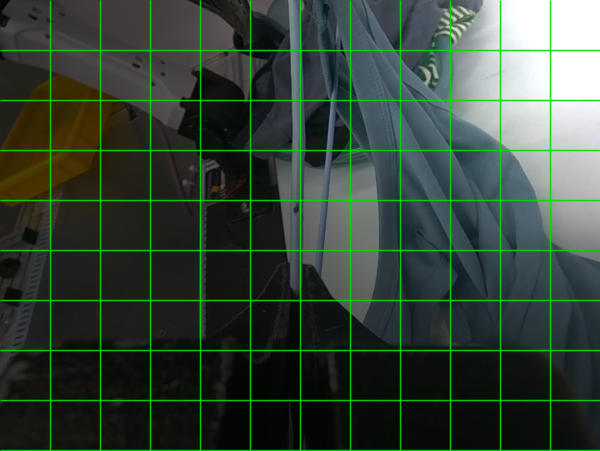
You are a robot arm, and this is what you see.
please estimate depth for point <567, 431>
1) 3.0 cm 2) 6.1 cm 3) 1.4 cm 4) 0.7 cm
1

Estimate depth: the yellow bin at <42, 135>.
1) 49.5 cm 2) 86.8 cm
2

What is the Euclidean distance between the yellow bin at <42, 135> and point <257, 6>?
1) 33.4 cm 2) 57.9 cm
2

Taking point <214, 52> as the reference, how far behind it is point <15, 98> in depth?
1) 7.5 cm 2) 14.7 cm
2

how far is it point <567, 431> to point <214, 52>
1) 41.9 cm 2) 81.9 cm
2

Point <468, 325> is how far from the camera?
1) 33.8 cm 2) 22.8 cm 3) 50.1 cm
1

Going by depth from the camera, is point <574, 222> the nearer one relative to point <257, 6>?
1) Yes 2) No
1

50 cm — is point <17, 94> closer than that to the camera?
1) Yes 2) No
2

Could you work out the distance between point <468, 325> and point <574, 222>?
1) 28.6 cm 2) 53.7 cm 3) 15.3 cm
3

